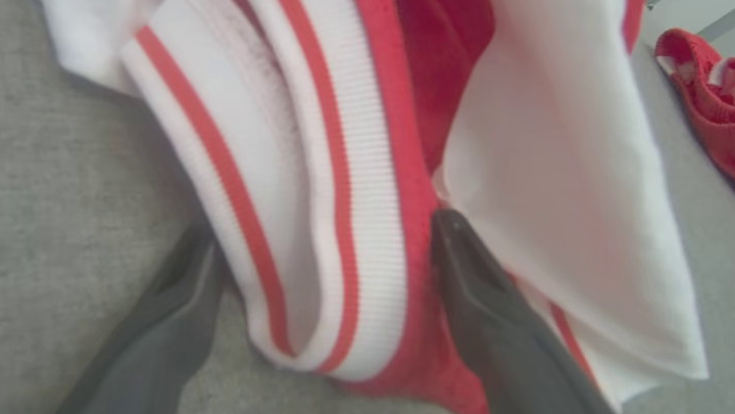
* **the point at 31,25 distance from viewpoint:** 0.078 meters
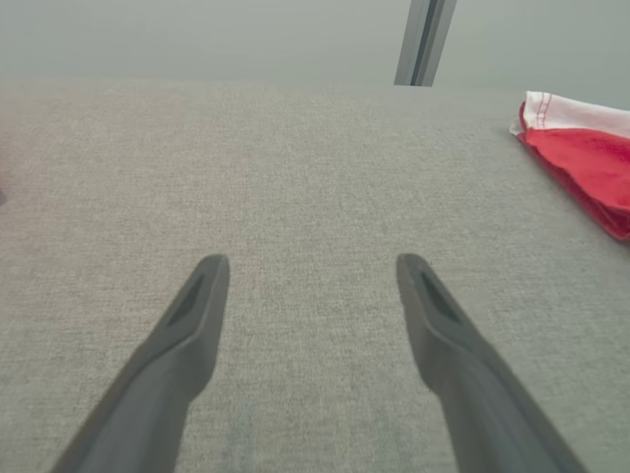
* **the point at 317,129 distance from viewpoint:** 0.293 meters
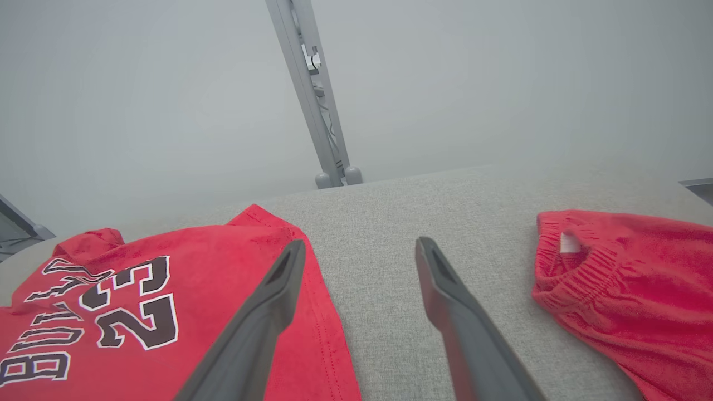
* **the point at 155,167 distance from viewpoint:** 0.677 meters
